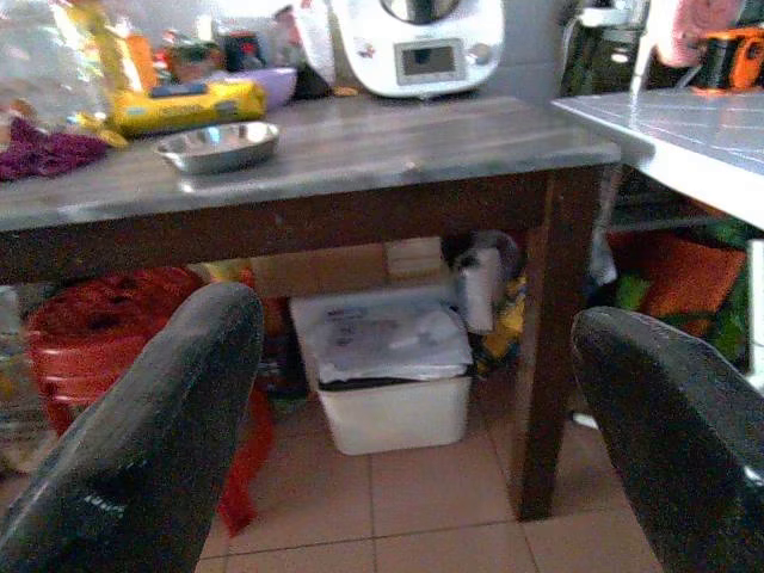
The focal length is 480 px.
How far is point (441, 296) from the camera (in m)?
1.090
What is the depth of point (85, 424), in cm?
6.1
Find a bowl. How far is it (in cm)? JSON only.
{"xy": [195, 143], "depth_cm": 62.0}
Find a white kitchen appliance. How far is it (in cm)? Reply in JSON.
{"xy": [410, 48], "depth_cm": 83.4}
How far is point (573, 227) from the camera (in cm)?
57.7
